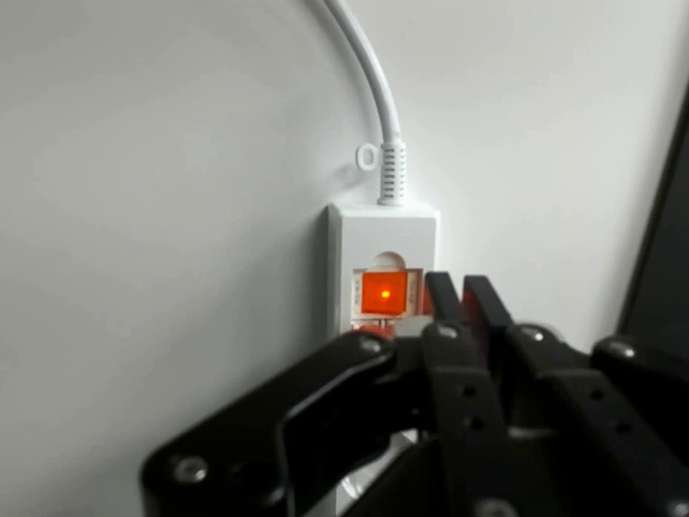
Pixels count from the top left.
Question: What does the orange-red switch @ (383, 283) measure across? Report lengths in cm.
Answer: 2.0 cm

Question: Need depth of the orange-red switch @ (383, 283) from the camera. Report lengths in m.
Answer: 0.246 m

